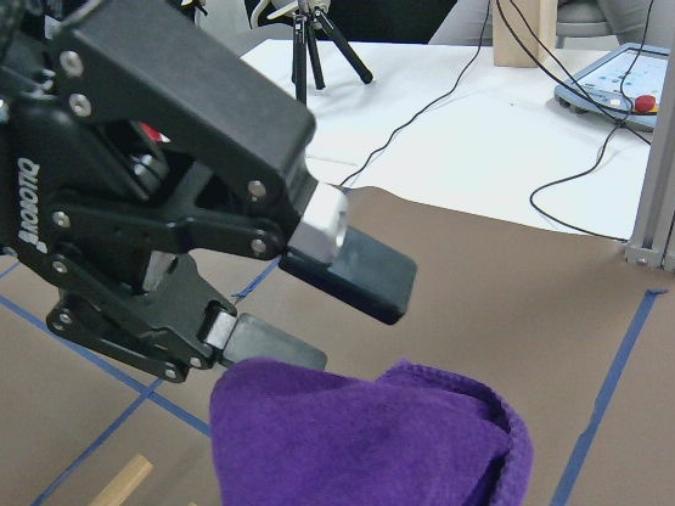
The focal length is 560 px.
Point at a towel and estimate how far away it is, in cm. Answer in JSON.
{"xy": [389, 479], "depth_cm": 14.6}
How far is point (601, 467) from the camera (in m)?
0.441
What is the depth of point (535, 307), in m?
0.571
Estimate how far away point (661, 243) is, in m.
0.541
